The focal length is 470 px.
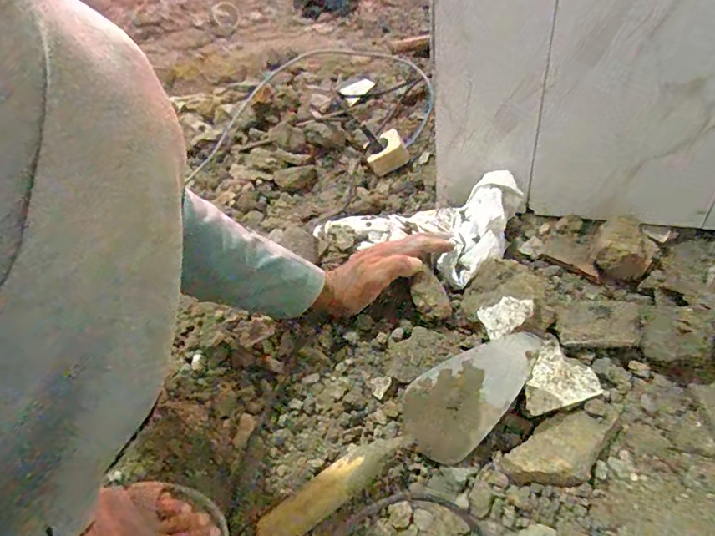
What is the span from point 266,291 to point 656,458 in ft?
1.438

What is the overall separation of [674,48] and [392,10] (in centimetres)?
135.9

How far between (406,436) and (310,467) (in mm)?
103

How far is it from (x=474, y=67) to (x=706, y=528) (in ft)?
1.884

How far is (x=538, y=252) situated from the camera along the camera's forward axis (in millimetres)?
660

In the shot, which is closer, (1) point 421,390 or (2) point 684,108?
(1) point 421,390

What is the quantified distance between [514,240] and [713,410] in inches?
12.81

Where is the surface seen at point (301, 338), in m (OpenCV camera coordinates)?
(-0.064, 0.083, 0.561)

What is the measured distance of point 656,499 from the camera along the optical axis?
427 mm

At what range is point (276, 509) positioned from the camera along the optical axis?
464 millimetres

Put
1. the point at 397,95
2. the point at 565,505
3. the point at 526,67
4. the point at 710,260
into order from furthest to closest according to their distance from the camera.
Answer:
the point at 397,95, the point at 710,260, the point at 526,67, the point at 565,505

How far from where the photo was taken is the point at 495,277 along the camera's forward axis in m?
0.567

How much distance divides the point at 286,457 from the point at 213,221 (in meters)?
0.251

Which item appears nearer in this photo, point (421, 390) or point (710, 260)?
point (421, 390)

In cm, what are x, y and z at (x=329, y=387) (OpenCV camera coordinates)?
(-3.0, 13.5, 53.3)

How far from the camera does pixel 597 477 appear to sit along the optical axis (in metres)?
0.438

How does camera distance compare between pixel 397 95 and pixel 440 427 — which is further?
pixel 397 95

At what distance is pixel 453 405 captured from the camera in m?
0.465

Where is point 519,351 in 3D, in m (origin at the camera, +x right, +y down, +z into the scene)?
(0.161, 0.083, 0.448)

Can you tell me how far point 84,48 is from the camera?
0.741 feet

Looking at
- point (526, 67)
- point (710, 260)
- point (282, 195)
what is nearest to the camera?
point (526, 67)

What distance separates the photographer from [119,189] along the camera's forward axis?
24.5 centimetres

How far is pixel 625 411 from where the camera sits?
0.481 meters
